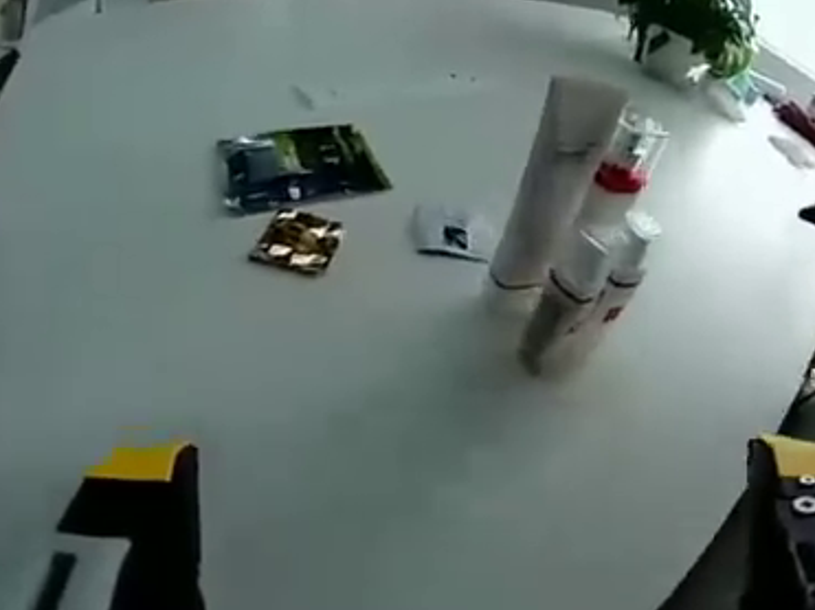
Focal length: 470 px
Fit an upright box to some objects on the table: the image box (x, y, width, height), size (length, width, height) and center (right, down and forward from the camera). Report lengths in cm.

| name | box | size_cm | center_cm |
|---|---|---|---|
| small white bottle | [518, 230, 95, 145] | [4.3, 1.6, 11.4] | [9.8, 1.0, 27.5] |

